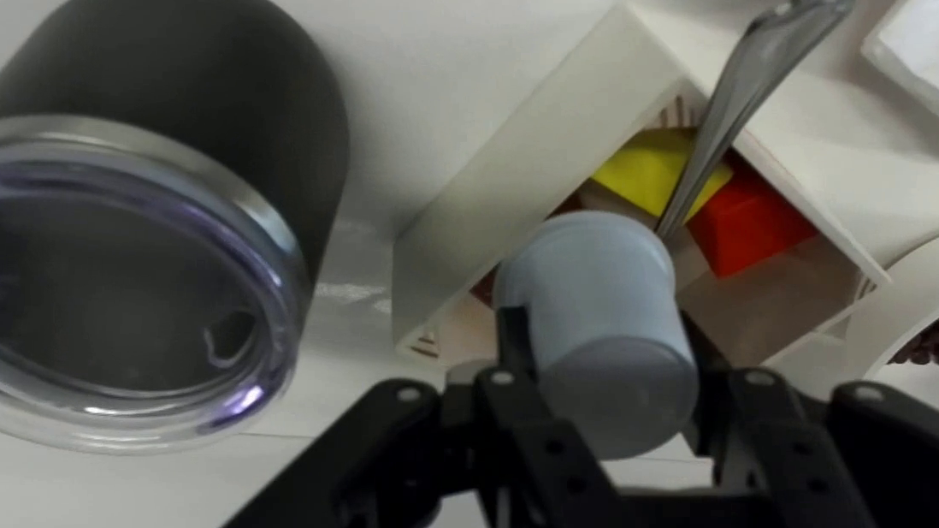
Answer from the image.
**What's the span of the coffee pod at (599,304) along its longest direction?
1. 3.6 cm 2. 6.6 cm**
2.

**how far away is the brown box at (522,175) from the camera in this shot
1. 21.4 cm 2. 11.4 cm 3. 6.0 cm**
1.

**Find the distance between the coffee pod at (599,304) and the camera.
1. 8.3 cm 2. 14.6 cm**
2.

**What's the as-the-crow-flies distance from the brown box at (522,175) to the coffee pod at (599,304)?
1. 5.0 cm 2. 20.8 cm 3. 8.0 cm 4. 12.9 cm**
3.

